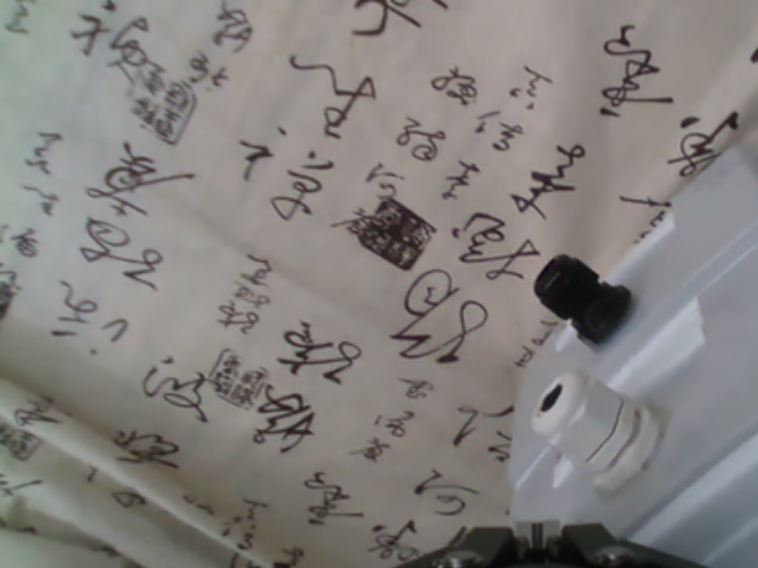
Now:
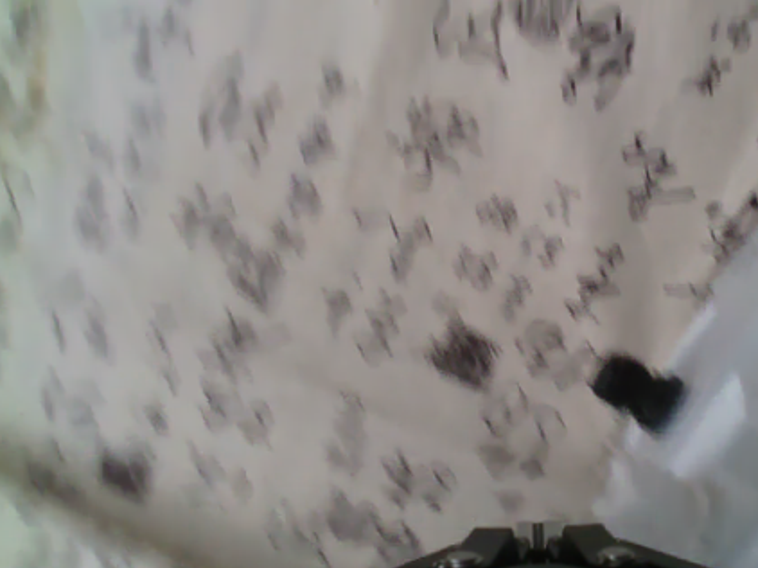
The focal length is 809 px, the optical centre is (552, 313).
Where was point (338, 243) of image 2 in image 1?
[267, 82]
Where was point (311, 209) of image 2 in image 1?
[240, 43]
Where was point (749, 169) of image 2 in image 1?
[736, 85]
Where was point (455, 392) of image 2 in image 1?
[376, 267]
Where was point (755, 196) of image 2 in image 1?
[735, 115]
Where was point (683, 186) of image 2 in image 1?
[662, 95]
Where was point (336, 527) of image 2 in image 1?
[221, 387]
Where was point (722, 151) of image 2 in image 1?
[711, 58]
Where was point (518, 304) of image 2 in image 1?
[461, 187]
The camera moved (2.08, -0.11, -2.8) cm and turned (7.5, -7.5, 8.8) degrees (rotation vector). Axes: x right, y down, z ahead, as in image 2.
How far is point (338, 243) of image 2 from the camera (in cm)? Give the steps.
In image 1: (267, 82)
Lens distortion: small
With the camera's turn undone = (267, 82) rotated by (-7.5, 7.5, -8.8) degrees = (365, 234)
Disparity in x = 365 − 338 = 27 px
Pixels from centre = 365 − 552 = -187 px
Depth = (focal length × move right − pixels from centre × move ahead) ÷ disparity = (809 × 2.08 − (-187) × (-2.8)) ÷ 27 = (1682.72 − 523.6) ÷ 27 = 1159.12 ÷ 27 = 42.9 cm
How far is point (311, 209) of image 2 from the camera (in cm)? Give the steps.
In image 1: (240, 43)
Lens distortion: small
With the camera's turn undone = (240, 43) rotated by (-7.5, 7.5, -8.8) degrees = (337, 204)
Disparity in x = 337 − 311 = 26 px
Pixels from centre = 337 − 552 = -215 px
Depth = (focal length × move right − pixels from centre × move ahead) ÷ disparity = (809 × 2.08 − (-215) × (-2.8)) ÷ 26 = (1682.72 − 602) ÷ 26 = 1080.72 ÷ 26 = 41.6 cm
